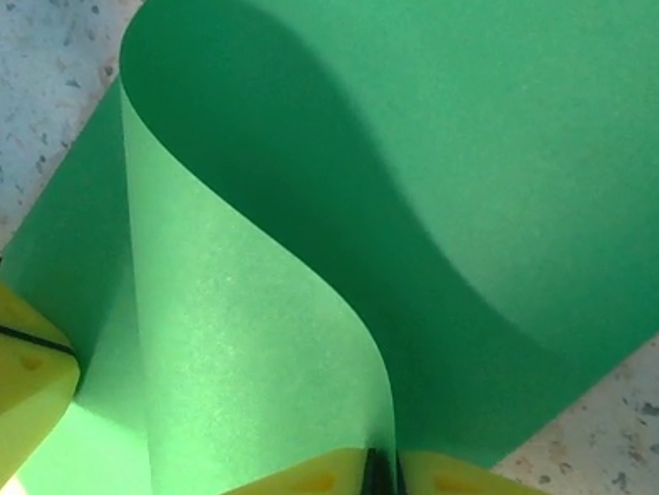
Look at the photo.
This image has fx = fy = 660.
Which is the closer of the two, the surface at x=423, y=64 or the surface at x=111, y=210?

the surface at x=423, y=64

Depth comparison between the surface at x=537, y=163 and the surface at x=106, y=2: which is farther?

the surface at x=106, y=2

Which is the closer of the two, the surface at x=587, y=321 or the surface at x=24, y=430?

the surface at x=587, y=321

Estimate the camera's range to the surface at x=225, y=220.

roughly 10.6 centimetres

